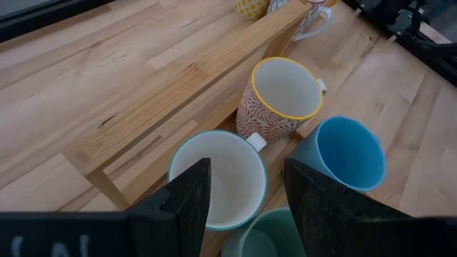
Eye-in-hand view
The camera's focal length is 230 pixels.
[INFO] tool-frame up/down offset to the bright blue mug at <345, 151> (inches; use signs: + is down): 2.7
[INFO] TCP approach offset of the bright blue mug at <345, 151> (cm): 16.7
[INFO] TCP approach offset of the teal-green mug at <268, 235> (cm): 12.1
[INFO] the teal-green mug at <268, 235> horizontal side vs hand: right
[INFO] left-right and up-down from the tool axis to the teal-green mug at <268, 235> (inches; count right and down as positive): (1.4, 6.2)
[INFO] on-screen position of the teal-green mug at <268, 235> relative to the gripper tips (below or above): below
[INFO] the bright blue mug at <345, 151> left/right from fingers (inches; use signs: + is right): 5.3
